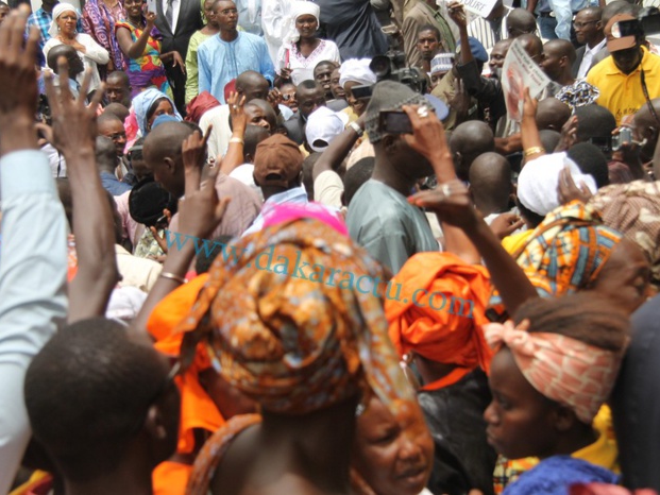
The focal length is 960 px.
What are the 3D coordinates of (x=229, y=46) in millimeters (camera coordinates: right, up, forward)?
(-1151, 2296, 10885)

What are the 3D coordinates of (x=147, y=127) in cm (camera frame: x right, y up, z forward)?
(-173, 113, 904)

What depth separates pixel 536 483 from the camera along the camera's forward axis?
2307 millimetres

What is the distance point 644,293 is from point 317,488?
1617mm

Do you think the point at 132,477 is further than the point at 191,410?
No

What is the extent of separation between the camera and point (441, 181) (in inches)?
129

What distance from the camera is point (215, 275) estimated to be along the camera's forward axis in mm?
2044

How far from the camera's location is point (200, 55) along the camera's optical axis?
35.5 feet

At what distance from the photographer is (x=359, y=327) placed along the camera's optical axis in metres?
1.91

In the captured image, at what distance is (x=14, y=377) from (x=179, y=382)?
610mm

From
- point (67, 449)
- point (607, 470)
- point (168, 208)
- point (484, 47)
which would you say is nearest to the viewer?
point (67, 449)

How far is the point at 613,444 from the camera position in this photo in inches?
103

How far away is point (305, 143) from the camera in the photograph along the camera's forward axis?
339 inches

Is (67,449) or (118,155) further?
(118,155)

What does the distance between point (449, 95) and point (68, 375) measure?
22.8 ft

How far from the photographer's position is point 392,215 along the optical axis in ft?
12.4

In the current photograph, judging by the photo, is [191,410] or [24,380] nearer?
[24,380]

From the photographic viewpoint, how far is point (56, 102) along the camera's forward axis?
9.06 ft

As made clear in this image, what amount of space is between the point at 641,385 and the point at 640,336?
0.37ft

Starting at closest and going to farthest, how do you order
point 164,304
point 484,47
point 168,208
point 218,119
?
point 164,304, point 168,208, point 218,119, point 484,47

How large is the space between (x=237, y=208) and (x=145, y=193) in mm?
1188

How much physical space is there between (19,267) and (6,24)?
59 cm

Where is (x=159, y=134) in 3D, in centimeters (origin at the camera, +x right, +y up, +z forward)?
(-86, 57, 482)
